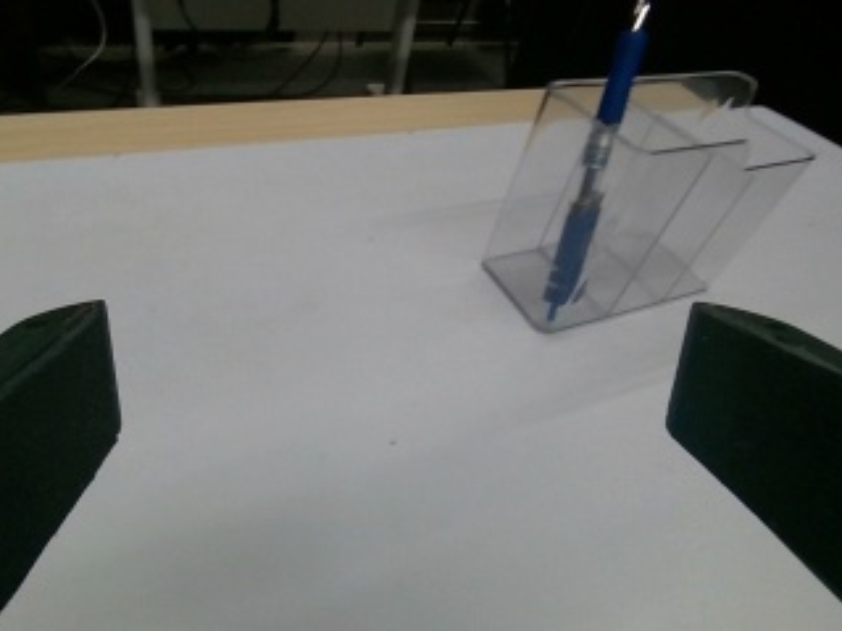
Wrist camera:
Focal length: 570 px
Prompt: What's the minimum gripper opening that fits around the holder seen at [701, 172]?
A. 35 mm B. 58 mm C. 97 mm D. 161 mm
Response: D.

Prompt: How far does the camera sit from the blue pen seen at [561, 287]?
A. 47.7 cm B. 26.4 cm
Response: B.

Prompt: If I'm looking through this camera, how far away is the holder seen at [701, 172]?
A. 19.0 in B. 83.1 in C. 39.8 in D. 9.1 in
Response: D.

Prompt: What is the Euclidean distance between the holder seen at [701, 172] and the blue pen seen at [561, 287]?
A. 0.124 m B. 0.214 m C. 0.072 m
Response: C.

